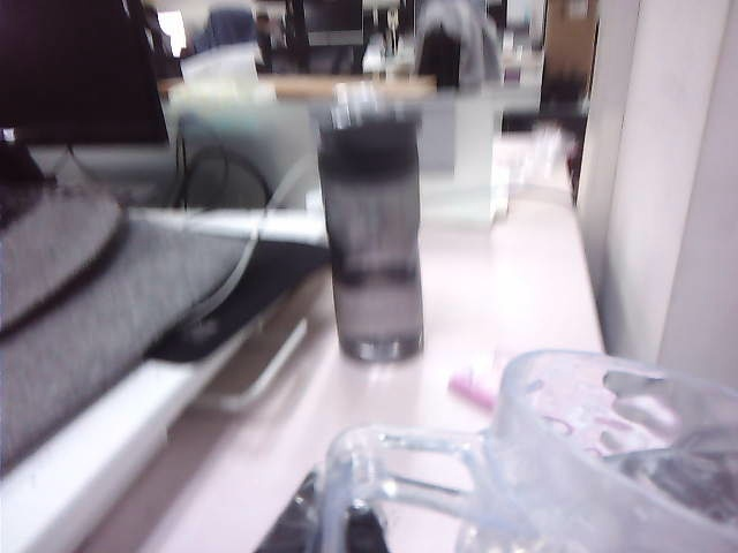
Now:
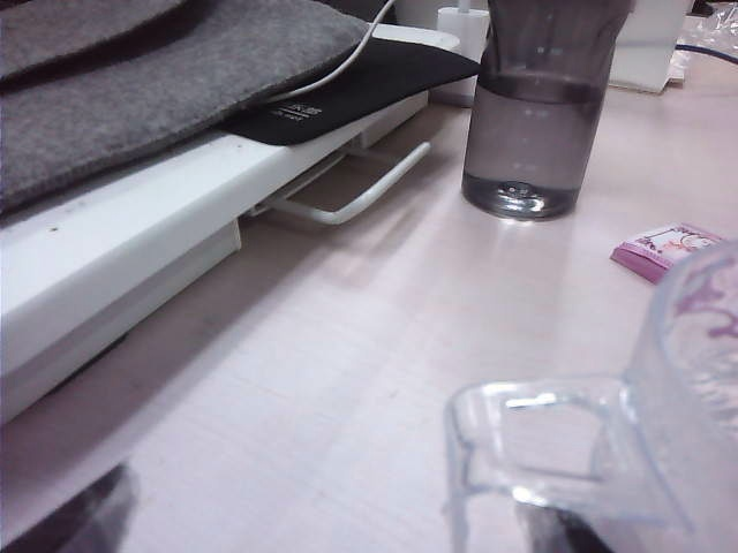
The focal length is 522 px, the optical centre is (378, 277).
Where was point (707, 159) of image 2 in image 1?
[521, 282]
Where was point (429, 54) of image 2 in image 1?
[299, 246]
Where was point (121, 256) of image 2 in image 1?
[85, 488]
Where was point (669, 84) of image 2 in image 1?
[496, 217]
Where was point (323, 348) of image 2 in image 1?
[241, 514]
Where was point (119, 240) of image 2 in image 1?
[81, 476]
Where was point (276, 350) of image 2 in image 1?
[205, 524]
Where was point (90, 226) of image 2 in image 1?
[58, 469]
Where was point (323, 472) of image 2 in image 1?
out of view
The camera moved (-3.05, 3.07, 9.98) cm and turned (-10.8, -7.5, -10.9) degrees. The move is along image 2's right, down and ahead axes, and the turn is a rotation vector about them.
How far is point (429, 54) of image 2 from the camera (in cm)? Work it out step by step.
Match in image 1: (299, 246)
Lens distortion: small
Corrected for the turn = (299, 246) rotated by (10.8, 7.5, 10.9) degrees = (383, 138)
Parallax in y = 138 - 54 = 84 px
Pixels from centre = 138 - 277 = -139 px
Depth = (focal length * move down - pixels from centre * move ahead) / parallax = (522 * 3.07 - (-139) * 9.98) / 84 = (1602.54 - (-1387.22)) / 84 = 2989.76 / 84 = 35.6 cm
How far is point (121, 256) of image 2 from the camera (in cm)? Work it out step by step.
Match in image 1: (85, 488)
Lens distortion: small
Corrected for the turn = (85, 488) rotated by (10.8, 7.5, 10.9) degrees = (158, 326)
Parallax in y = 326 - 256 = 70 px
Pixels from centre = 326 - 277 = 49 px
Depth = (focal length * move down - pixels from centre * move ahead) / parallax = (522 * 3.07 - 49 * 9.98) / 70 = (1602.54 - 489.02) / 70 = 1113.52 / 70 = 15.9 cm
